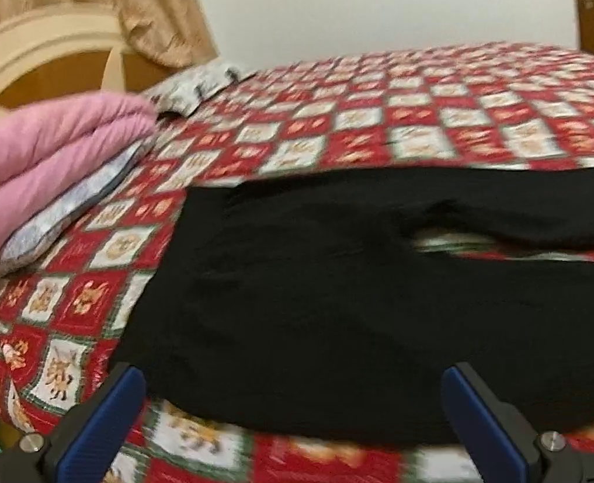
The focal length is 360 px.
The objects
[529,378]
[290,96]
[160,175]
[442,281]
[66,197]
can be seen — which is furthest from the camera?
[290,96]

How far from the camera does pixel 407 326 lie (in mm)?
238

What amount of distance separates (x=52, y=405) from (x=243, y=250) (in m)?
0.259

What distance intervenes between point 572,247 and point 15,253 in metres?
0.703

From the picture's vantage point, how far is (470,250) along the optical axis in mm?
282

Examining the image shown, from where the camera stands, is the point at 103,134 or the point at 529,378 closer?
the point at 529,378

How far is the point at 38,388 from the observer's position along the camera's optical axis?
285 mm

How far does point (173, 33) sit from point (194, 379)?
1.682 meters

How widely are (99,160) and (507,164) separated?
713 mm

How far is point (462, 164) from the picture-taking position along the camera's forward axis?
1.377 ft

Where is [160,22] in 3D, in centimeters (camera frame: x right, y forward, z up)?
(-61.4, 132.5, 101.2)

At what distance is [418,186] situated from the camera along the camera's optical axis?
14.54 inches

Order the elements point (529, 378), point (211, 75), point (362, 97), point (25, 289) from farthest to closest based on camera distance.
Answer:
1. point (211, 75)
2. point (362, 97)
3. point (25, 289)
4. point (529, 378)

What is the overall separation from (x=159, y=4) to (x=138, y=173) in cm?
122.8

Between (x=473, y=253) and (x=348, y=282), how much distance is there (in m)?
0.112

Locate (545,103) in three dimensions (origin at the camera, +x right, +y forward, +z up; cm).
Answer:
(48.7, 53.9, 28.0)

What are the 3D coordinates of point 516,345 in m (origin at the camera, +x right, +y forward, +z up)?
(0.149, 0.201, -0.068)

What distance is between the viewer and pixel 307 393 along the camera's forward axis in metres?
0.223

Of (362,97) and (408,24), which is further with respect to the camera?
(408,24)

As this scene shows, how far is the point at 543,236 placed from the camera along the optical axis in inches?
10.24

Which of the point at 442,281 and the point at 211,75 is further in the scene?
the point at 211,75

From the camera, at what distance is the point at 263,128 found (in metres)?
0.690

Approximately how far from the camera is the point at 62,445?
0.208 feet
